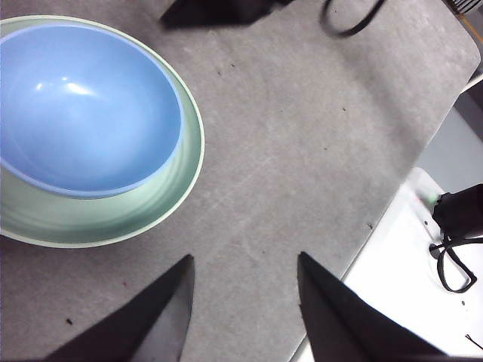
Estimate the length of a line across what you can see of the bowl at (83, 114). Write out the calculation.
Real size ≈ 13.1 cm
Opposite edges: (91, 25), (92, 197)
Size in the image = √((92 − 91)² + (197 − 25)²) = 172 px
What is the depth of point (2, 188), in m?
0.231
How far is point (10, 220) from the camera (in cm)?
22.4
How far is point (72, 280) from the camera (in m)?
0.252
